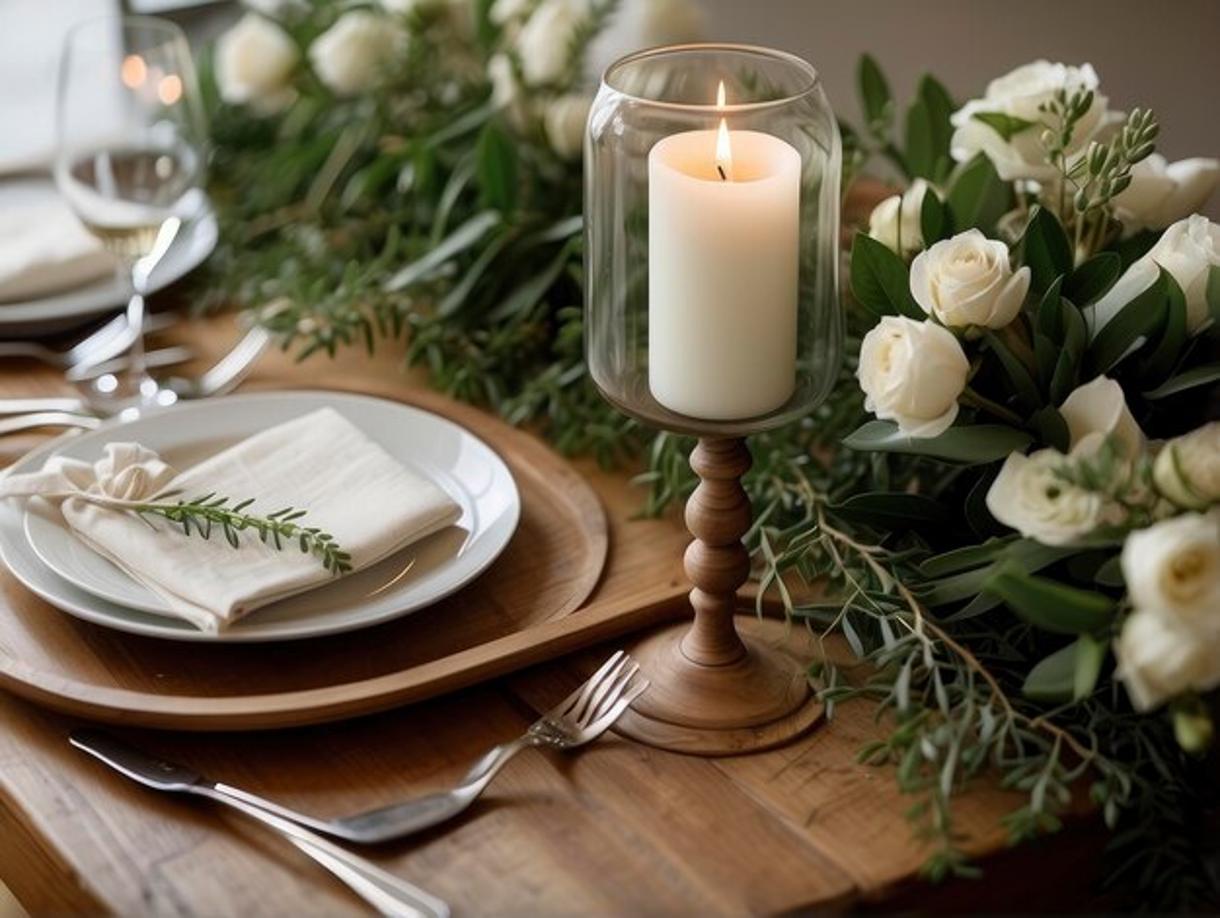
[request] How far is the wine glass from where the picture was taken? In inches, please. No need to be exact. Number only.
[reply] 60
[request] Give the depth of the silver fork at pixel 449,803 relative to the camera. In inches, please. No need to be exact. Number only.
[reply] 44
[request] The white pillar candle: how long? In inches, please. No need to be exact. Number only.
[reply] 5
[request] the white pillar candle, width
In inches, please. No need to be exact. Number only.
[reply] 3
[request] Please work out how wide the wine glass is. In inches, please. No need to be exact. Number only.
[reply] 3
[request] Say which is physically larger, the glass hurricane vase or the silver fork at pixel 449,803.
[reply] glass hurricane vase
[request] Please work out how wide the glass hurricane vase is. In inches, please. No need to be exact. Number only.
[reply] 4
